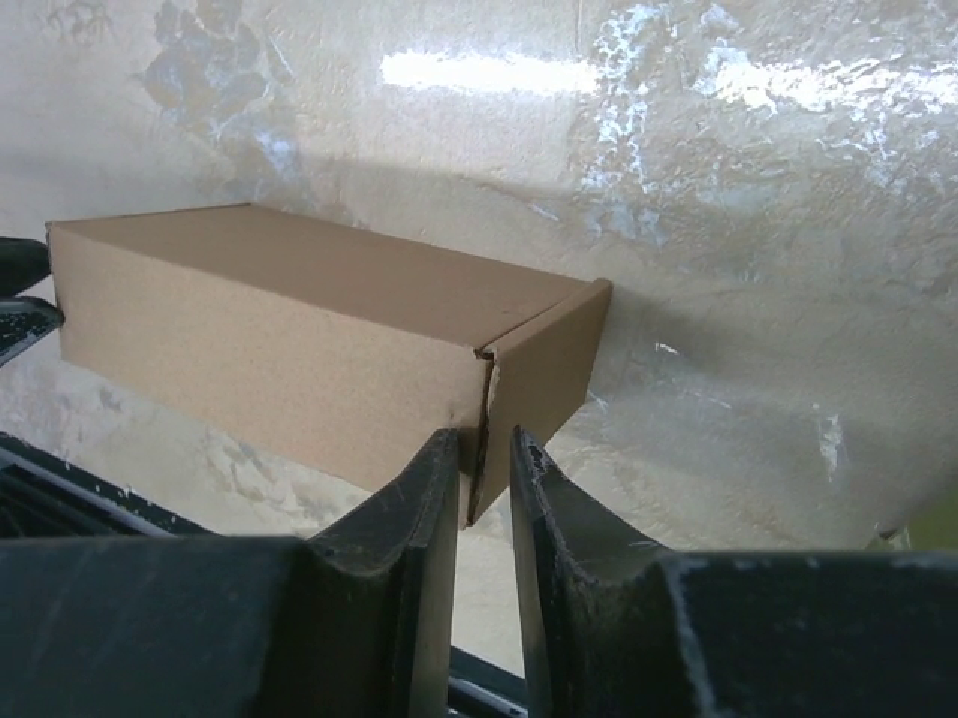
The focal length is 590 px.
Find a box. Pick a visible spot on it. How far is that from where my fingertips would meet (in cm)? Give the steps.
Where the fingertips would meet: at (485, 439), depth: about 14.9 cm
Box: at (327, 343), depth: about 15.8 cm
Forward = object depth - fingertip depth = 15.8 - 14.9 = 0.9 cm
Right of the fingertips: about -4.3 cm
Down from the fingertips: about -2.5 cm
Straight-line distance = sqrt(forward^2 + right^2 + down^2) = sqrt(0.9^2 + (-4.3)^2 + (-2.5)^2) = 5.1 cm
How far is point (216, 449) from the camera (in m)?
0.353
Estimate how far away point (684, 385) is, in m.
0.211
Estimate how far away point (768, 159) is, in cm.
17.8
